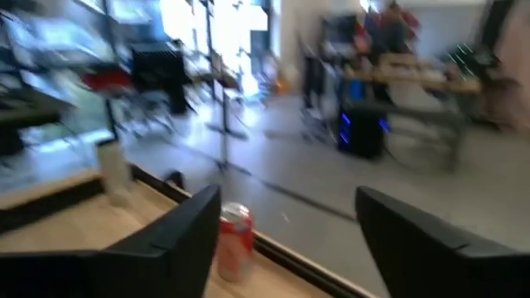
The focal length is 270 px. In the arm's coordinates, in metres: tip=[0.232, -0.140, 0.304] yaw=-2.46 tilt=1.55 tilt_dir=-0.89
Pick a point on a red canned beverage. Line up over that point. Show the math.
Red canned beverage: pixel (236, 236)
Going straight down, the gripper lands: below the image
Gap right in the image ≈ -0.064 m
Gap up in the image ≈ 0.232 m
Image right, in the arm's axes = (cos(yaw), sin(yaw)) = (cos(-2.46), sin(-2.46)) = (-0.777, -0.630)
Image up, in the arm's axes = (-sin(yaw), cos(yaw)) = (0.630, -0.777)
Move = gap right × image right + gap up × image up = -0.064 × (-0.777, -0.630) + 0.232 × (0.630, -0.777) = (0.196, -0.140) m
Target = tip + move = (0.232, -0.140) + (0.196, -0.140) = (0.428, -0.280) m
Distance to move = √(0.196² + (-0.140)²) = 0.241 m
Lined up to begin with (within 0.02 m)? 0.241 ≥ 0.02, so no
